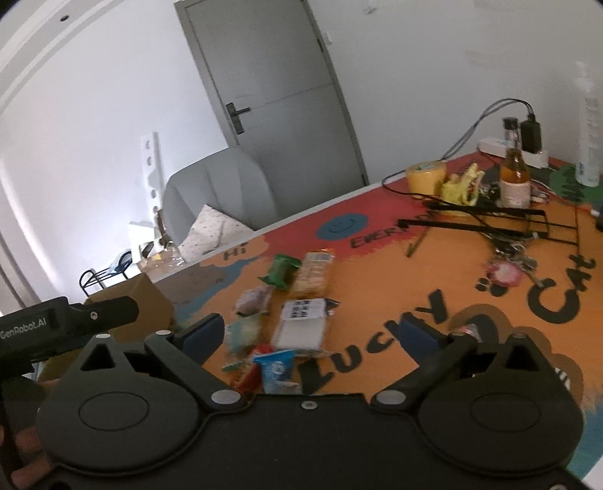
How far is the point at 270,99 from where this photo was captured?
1740 millimetres

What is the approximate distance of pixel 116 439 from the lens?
0.115ft

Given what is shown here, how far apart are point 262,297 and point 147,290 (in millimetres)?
166

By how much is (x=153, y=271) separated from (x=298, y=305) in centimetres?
180.2

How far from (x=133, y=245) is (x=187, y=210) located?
37.21 inches

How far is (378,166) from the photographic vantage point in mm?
1799

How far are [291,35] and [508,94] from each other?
1616mm

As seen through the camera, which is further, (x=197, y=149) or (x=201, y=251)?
(x=197, y=149)

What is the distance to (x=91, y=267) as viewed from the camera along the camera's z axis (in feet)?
6.341

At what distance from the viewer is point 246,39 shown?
1509mm

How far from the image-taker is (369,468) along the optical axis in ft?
0.120

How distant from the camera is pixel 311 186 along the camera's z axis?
6.805 ft

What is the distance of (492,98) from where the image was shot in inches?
23.79

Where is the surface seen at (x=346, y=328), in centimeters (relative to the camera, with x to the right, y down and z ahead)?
(4.0, 8.7, 29.9)

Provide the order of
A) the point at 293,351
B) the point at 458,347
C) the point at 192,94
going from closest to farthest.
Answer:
1. the point at 458,347
2. the point at 293,351
3. the point at 192,94

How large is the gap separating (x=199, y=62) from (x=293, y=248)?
178.3cm

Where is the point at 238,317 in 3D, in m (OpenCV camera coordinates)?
(-0.099, 0.096, 0.377)

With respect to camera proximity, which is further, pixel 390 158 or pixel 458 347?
pixel 390 158

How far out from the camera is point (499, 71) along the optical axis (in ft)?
1.701

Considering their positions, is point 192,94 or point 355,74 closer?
point 355,74

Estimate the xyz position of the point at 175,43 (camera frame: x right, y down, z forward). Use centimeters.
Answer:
(-93.5, -143.3, 140.7)

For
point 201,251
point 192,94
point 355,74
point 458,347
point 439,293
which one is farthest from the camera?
point 192,94

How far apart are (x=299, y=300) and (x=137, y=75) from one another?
209.4cm
